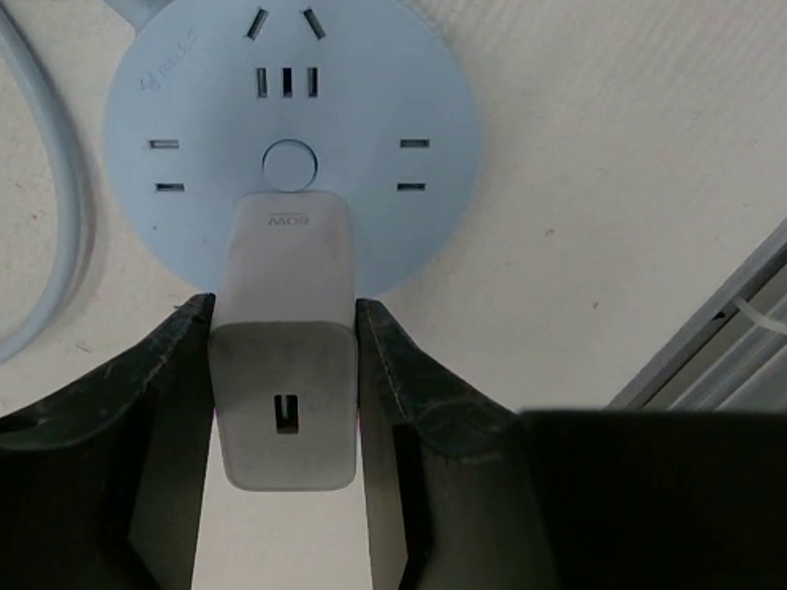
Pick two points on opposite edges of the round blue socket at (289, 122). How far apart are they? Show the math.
Physical size ≈ 9.5 cm
Edge pixels: (108, 117), (479, 128)
Size in pixels = √((479 - 108)² + (128 - 117)²) = 371 px
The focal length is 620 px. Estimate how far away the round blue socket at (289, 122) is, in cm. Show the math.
Depth = focal length · physical size / size in pixels = 620 · 9.5 / 371 = 15.9 cm
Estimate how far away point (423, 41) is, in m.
0.149
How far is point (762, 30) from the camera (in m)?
0.173
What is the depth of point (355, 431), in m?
0.142
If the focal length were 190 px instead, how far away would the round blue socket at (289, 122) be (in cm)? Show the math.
Depth = focal length · physical size / size in pixels = 190 · 9.5 / 371 = 4.9 cm
